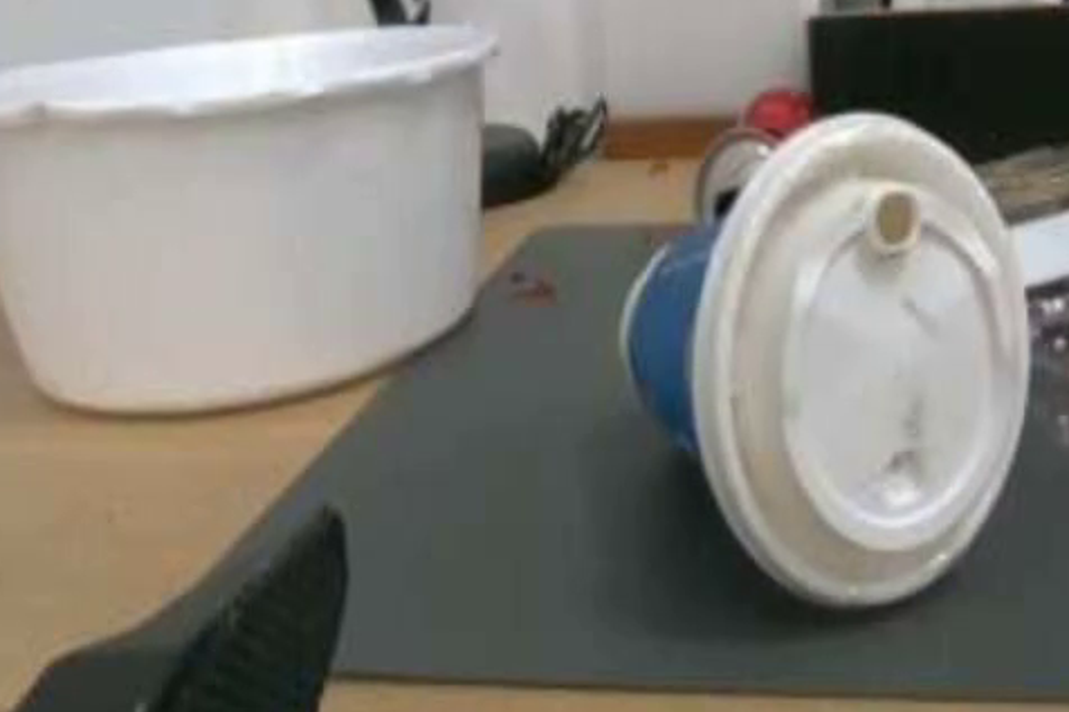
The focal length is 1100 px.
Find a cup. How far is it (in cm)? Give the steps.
Location: (836, 353)
Endpoints: (705, 472), (1013, 249)
Size in the image = √((1013 − 705)² + (472 − 249)²) = 380 px
Real size ≈ 8.7 cm
Depth = focal length × real size ÷ size in the image = 1100 × 8.7 ÷ 380 = 25.2 cm
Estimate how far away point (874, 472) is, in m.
0.254
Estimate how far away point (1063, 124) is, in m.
0.728
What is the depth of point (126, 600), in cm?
30.0
